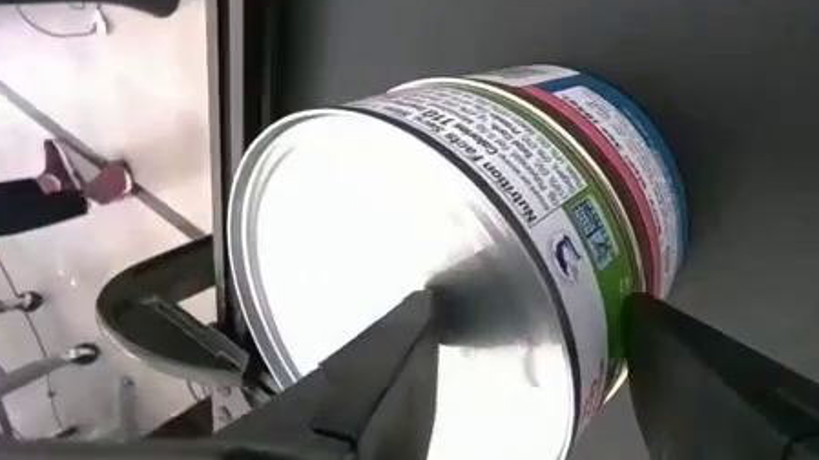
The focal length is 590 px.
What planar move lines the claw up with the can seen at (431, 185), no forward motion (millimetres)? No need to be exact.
Move 17 mm to the left and 30 mm up.

